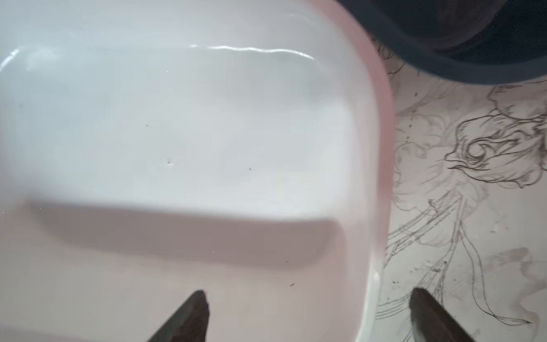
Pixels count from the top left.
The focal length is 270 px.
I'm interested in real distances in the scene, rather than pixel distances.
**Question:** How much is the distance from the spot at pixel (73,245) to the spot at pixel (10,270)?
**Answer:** Just about 3.1 cm.

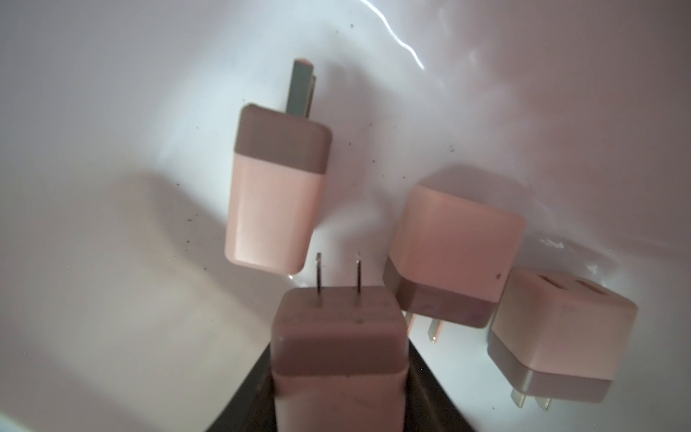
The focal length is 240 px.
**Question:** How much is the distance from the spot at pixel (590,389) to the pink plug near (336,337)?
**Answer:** Just about 12.2 cm.

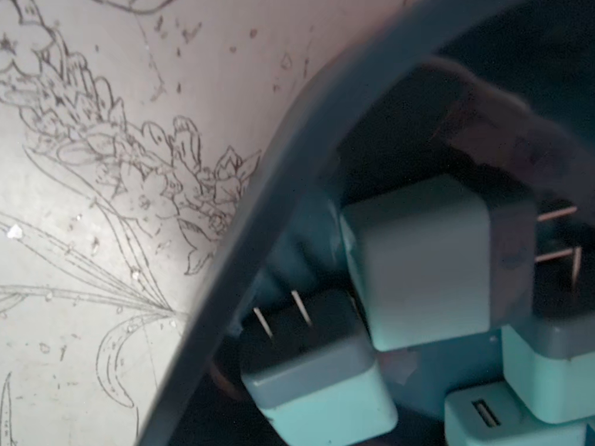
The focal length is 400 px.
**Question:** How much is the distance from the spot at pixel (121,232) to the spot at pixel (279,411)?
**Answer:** Just about 7.5 cm.

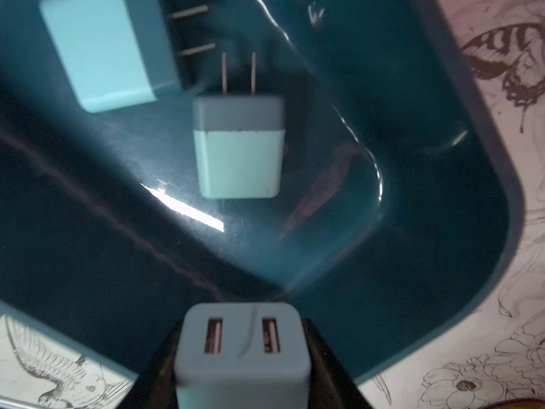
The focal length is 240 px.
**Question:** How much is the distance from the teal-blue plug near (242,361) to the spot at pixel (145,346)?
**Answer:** Just about 7.6 cm.

